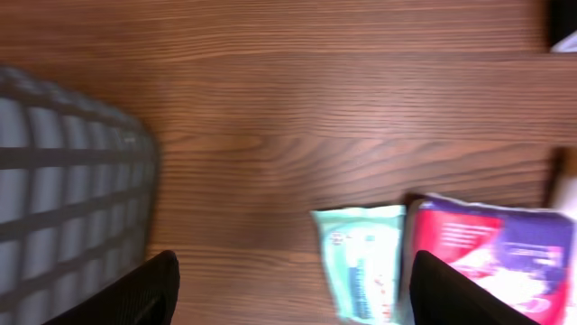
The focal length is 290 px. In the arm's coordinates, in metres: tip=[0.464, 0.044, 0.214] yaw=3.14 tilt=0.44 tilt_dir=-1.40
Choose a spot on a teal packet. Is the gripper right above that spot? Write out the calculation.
Teal packet: pixel (359, 230)
Spot straight below the gripper: (304, 191)
Offset right in the picture ≈ 0.054 m
Offset up in the picture ≈ -0.035 m
Picture right, in the arm's axes = (cos(yaw), sin(yaw)) = (cos(3.14), sin(3.14)) = (-1.000, 0.002)
Picture up, in the arm's axes = (-sin(yaw), cos(yaw)) = (-0.002, -1.000)
Move = offset right × picture right + offset up × picture up = 0.054 × (-1.000, 0.002) + (-0.035) × (-0.002, -1.000) = (-0.054, 0.035) m
New position = tip + move = (0.464, 0.044) + (-0.054, 0.035) = (0.410, 0.079) m
Length of the move = √((-0.054)² + 0.035²) = 0.064 m
Lined up (within 0.02 m)? 0.064 ≥ 0.02, so no
